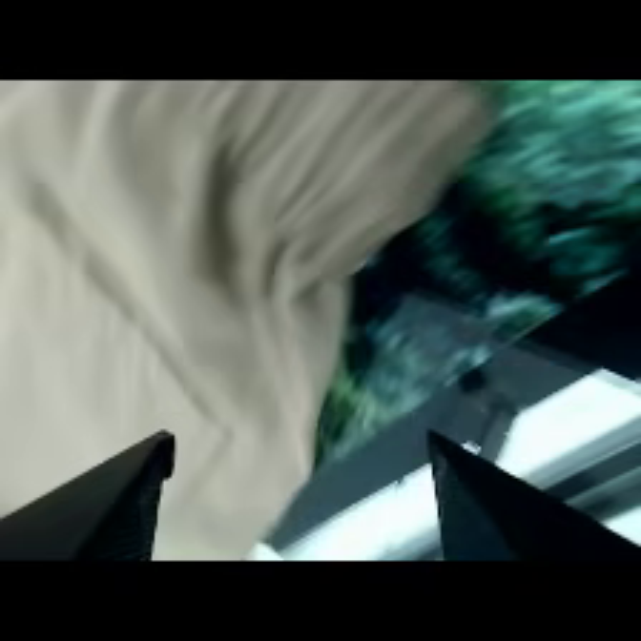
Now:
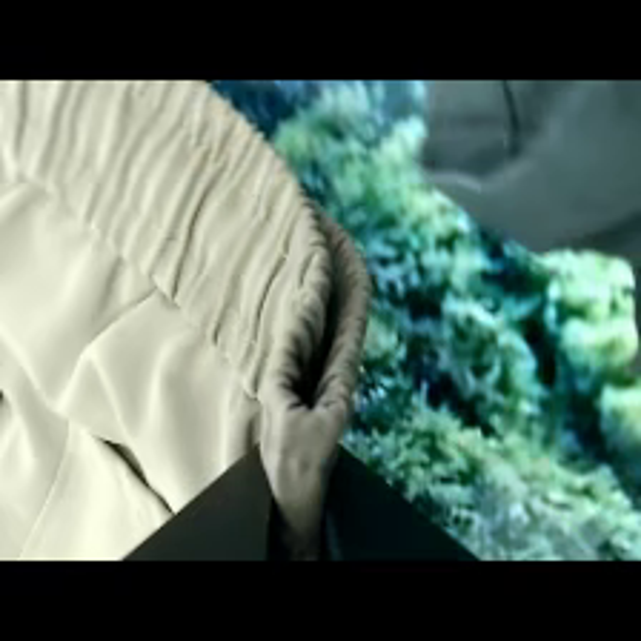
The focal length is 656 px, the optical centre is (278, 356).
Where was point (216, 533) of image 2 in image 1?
on the gripper
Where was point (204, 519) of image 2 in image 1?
on the gripper
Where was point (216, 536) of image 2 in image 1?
on the gripper
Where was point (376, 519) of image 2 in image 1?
on the gripper
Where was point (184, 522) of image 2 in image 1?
on the gripper
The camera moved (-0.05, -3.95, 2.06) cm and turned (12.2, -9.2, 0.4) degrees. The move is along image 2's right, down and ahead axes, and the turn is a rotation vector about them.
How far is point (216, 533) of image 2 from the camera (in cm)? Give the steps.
Match in image 1: it moves with the camera, so can't triangulate
Depth ~ 10.8 cm
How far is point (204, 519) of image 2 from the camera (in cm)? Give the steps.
Match in image 1: it moves with the camera, so can't triangulate
Depth ~ 11.3 cm
